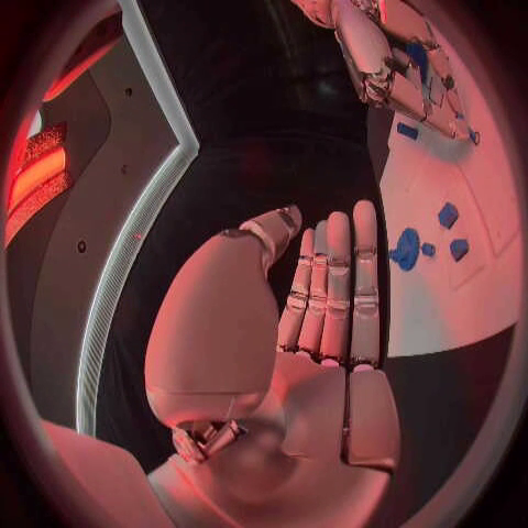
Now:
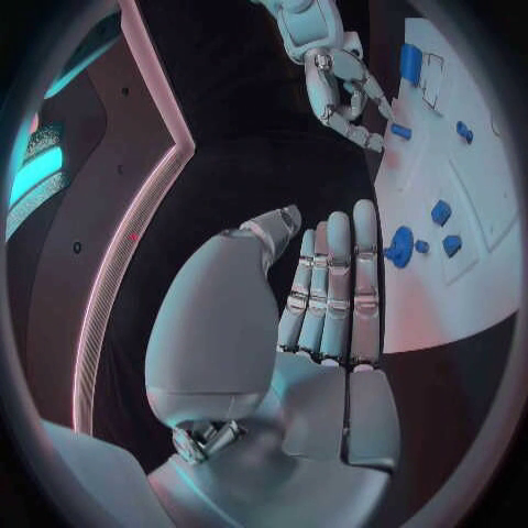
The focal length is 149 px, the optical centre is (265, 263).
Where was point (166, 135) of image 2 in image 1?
[170, 135]
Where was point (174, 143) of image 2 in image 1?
[178, 143]
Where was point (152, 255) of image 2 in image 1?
[156, 255]
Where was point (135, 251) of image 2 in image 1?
[140, 250]
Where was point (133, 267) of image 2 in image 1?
[137, 267]
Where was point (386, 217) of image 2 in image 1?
[392, 218]
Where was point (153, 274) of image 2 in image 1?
[157, 274]
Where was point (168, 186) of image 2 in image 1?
[172, 186]
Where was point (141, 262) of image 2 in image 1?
[145, 261]
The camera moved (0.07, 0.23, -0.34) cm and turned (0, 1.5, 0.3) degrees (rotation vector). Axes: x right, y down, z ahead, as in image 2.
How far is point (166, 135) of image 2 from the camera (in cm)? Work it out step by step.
Match in image 1: (170, 135)
Lens distortion: too large to triangulate
Estimated depth ≈ 121.1 cm
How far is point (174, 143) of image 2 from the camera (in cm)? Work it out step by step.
Match in image 1: (178, 143)
Lens distortion: too large to triangulate
Estimated depth ≈ 127.8 cm
